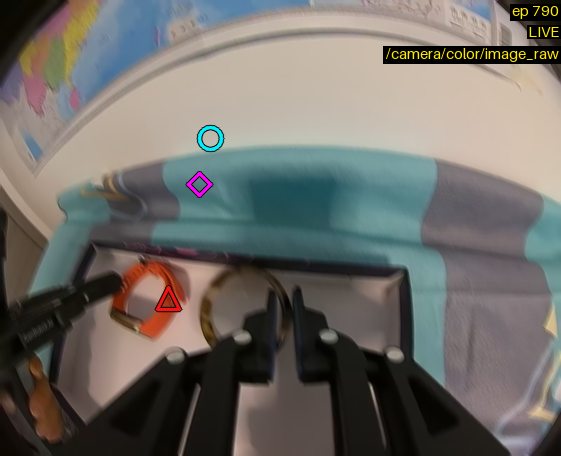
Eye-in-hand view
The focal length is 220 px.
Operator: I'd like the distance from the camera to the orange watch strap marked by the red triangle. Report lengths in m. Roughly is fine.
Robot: 0.13 m
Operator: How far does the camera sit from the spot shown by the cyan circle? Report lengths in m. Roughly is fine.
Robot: 0.17 m
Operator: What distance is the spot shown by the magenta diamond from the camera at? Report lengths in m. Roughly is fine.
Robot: 0.19 m
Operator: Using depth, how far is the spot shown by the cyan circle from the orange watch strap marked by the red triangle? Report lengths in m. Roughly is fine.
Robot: 0.14 m
